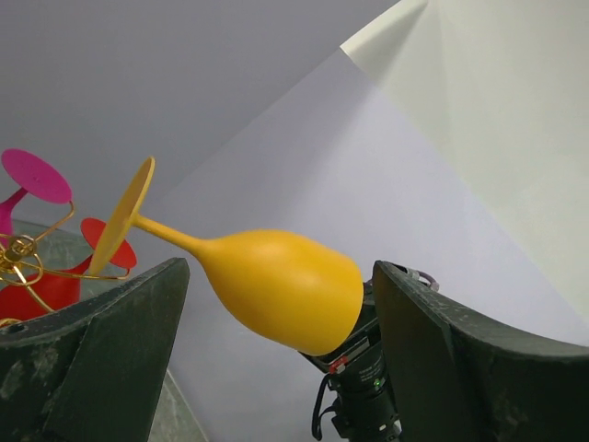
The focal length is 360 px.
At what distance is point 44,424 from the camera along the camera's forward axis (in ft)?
0.225

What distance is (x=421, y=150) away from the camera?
3.027ft

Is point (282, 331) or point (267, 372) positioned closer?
point (282, 331)

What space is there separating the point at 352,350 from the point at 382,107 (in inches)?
30.40

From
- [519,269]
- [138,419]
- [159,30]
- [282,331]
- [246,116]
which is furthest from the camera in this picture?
[246,116]

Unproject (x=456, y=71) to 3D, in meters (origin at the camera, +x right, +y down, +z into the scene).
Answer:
(0.435, -0.404, 0.950)

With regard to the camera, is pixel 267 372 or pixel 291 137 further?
pixel 291 137

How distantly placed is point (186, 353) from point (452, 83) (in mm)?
1003

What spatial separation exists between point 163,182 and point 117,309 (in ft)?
3.195

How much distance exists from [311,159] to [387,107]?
243 mm

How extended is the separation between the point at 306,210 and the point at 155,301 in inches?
32.69

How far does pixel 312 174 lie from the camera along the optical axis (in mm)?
954

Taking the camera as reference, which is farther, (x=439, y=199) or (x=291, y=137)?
(x=291, y=137)

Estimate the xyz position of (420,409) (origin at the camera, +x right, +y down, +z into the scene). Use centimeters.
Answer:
(3.5, 5.1, 9.9)

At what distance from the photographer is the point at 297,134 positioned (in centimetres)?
98.3

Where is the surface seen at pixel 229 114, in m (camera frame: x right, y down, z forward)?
(-0.167, -0.283, 0.938)

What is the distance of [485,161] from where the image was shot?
0.915 metres

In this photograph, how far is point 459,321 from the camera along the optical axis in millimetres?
84

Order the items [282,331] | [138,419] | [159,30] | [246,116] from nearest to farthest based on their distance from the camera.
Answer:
[138,419]
[282,331]
[159,30]
[246,116]

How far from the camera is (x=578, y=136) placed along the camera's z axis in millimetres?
871

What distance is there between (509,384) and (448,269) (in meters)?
0.886

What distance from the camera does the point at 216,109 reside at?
89.5cm

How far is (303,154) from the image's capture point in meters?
0.969
